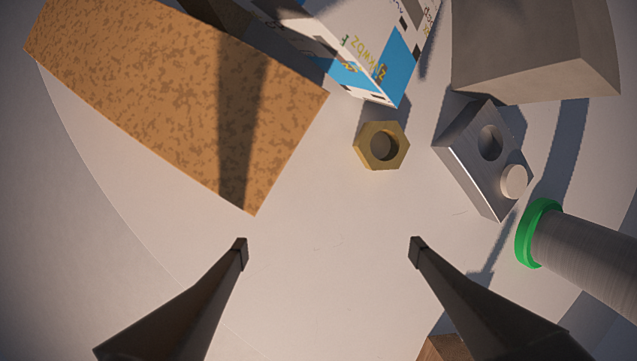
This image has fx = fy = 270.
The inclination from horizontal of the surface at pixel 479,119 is 1 degree.
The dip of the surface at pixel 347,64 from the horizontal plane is 90 degrees.
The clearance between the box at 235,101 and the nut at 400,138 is 0.039 m.
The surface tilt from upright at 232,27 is 0 degrees.
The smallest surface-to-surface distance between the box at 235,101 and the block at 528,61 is 0.130 m.
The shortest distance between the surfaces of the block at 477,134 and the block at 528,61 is 0.005 m.
